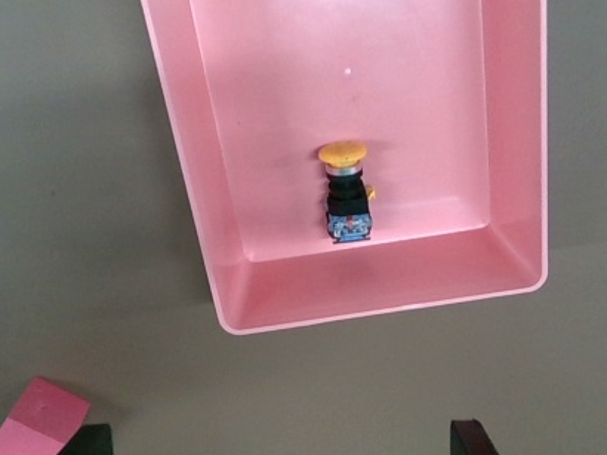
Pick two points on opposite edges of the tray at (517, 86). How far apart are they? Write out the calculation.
Physical size ≈ 24.4 cm
Opposite edges: (165, 99), (547, 99)
Size in pixels = 547 − 165 = 382 px
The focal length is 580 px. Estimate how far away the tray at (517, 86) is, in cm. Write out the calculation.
Depth = focal length × physical size ÷ size in pixels = 580 × 24.4 ÷ 382 = 37.0 cm
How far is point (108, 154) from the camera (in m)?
0.469
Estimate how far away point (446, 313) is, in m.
0.539
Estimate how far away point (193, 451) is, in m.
0.591
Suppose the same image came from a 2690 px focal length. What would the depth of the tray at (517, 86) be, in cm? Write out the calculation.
Depth = focal length × physical size ÷ size in pixels = 2690 × 24.4 ÷ 382 = 171.8 cm
